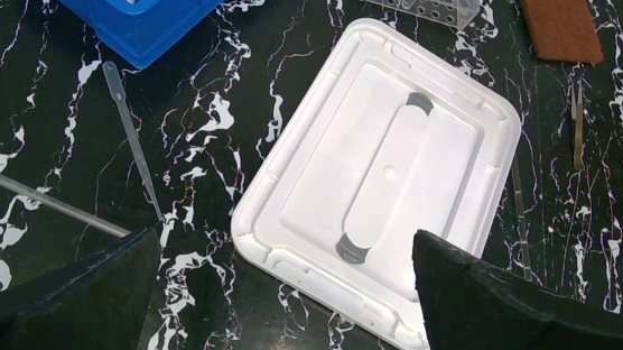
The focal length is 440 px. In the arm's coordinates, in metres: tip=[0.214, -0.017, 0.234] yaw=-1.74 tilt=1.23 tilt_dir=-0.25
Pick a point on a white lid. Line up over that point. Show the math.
White lid: at (374, 162)
Going straight down, the gripper lands at: (223, 300)
Gap right in the image ~ 0.138 m
Gap up in the image ~ 0.135 m
Image right, in the arm's axes = (cos(yaw), sin(yaw)) = (cos(-1.74), sin(-1.74)) = (-0.168, -0.986)
Image up, in the arm's axes = (-sin(yaw), cos(yaw)) = (0.986, -0.168)
Move = gap right * image right + gap up * image up = 0.138 * (-0.168, -0.986) + 0.135 * (0.986, -0.168) = (0.110, -0.159) m
Target = tip + move = (0.214, -0.017) + (0.110, -0.159) = (0.324, -0.176) m
Distance to move = sqrt(0.110**2 + (-0.159)**2) = 0.193 m
Lined up to begin with (within 0.02 m)? 0.193 >= 0.02, so no
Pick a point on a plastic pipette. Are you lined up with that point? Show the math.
Plastic pipette: at (115, 88)
Going straight down, the gripper lands at: (223, 300)
Gap right in the image ~ -0.108 m
Gap up in the image ~ 0.179 m
Image right, in the arm's axes = (cos(yaw), sin(yaw)) = (cos(-1.74), sin(-1.74)) = (-0.168, -0.986)
Image up, in the arm's axes = (-sin(yaw), cos(yaw)) = (0.986, -0.168)
Move = gap right * image right + gap up * image up = -0.108 * (-0.168, -0.986) + 0.179 * (0.986, -0.168) = (0.195, 0.076) m
Target = tip + move = (0.214, -0.017) + (0.195, 0.076) = (0.409, 0.059) m
Distance to move = sqrt(0.195**2 + 0.076**2) = 0.209 m
Lined up (within 0.02 m)? 0.209 >= 0.02, so no
